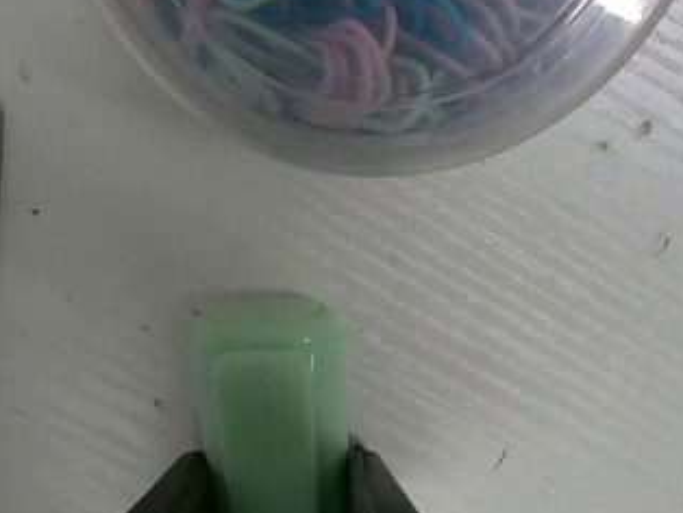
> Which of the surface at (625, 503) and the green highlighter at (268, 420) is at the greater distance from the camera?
the surface at (625, 503)
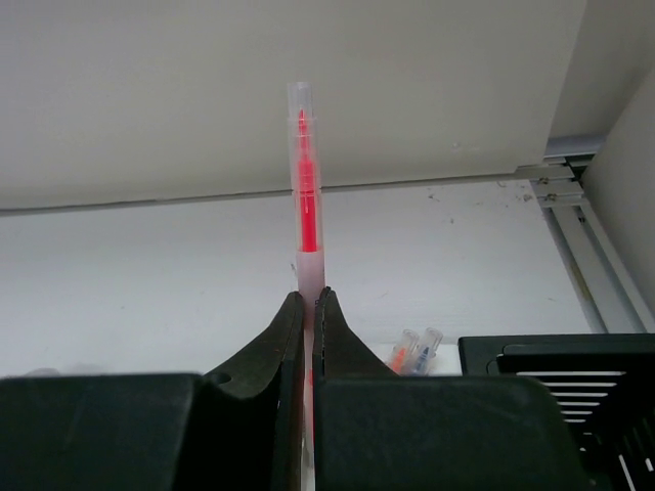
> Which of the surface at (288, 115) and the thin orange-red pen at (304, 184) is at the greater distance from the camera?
the surface at (288, 115)
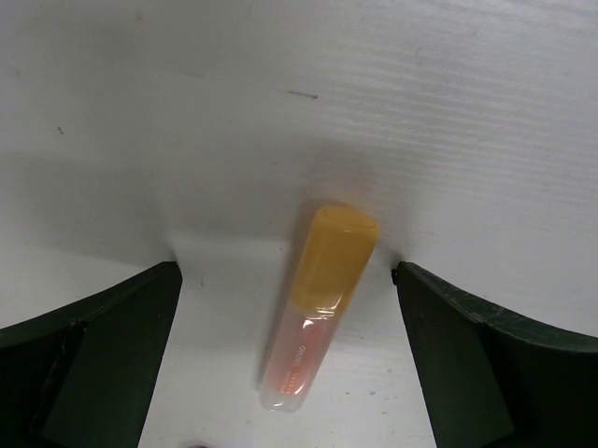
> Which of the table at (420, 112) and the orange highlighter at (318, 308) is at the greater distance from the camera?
the orange highlighter
